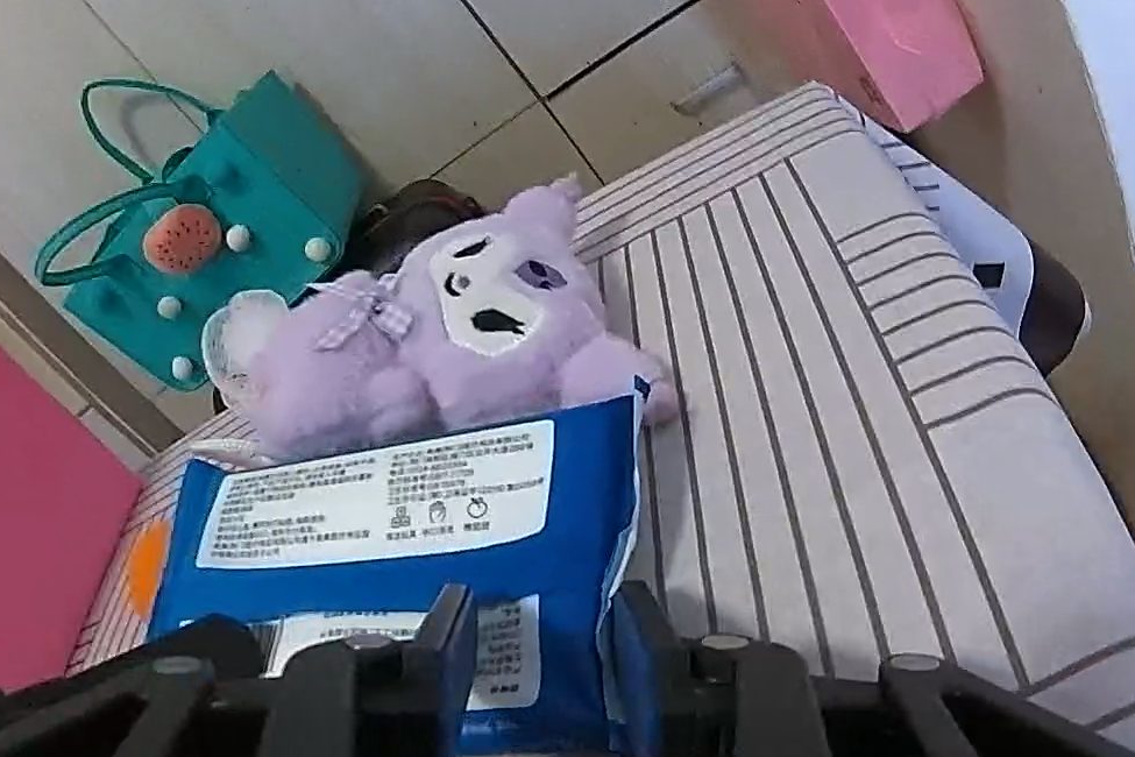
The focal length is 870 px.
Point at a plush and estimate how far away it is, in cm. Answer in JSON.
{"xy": [487, 326], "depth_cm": 22.2}
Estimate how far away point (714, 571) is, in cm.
16.4
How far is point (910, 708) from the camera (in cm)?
7.7
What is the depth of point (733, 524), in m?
0.169
